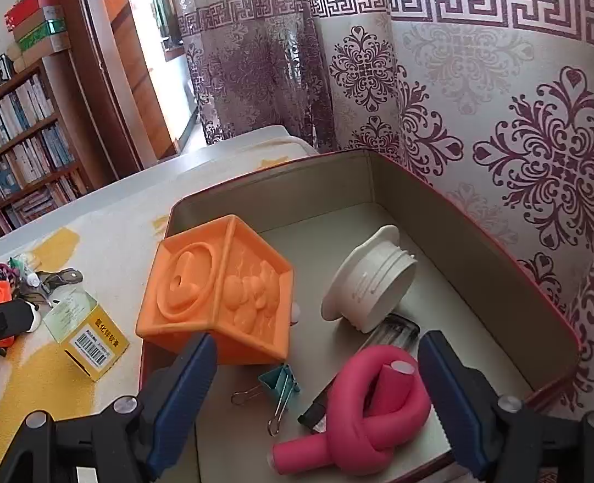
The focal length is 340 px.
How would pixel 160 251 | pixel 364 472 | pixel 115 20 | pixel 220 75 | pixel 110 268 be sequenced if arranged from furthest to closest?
pixel 115 20 → pixel 220 75 → pixel 110 268 → pixel 160 251 → pixel 364 472

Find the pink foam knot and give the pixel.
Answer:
[367, 417]

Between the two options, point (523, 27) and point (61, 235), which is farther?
point (61, 235)

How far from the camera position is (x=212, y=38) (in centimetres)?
52.3

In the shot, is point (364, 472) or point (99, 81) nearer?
point (364, 472)

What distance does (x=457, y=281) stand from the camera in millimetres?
195

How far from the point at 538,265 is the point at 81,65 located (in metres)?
1.727

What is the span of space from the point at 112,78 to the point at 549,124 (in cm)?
168.0

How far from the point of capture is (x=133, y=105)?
1.513 metres

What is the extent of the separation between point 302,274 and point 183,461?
6.15 inches

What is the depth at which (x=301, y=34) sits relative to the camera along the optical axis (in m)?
0.532

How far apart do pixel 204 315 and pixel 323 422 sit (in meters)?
0.079

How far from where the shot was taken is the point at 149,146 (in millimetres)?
1681

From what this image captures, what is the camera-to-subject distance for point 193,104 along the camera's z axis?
3.318 meters

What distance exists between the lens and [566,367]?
0.097 metres

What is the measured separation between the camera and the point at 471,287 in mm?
180

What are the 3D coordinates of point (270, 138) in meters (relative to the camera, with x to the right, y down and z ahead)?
(-0.045, -0.170, 0.541)

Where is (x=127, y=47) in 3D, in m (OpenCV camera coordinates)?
(-1.300, -1.460, 1.999)
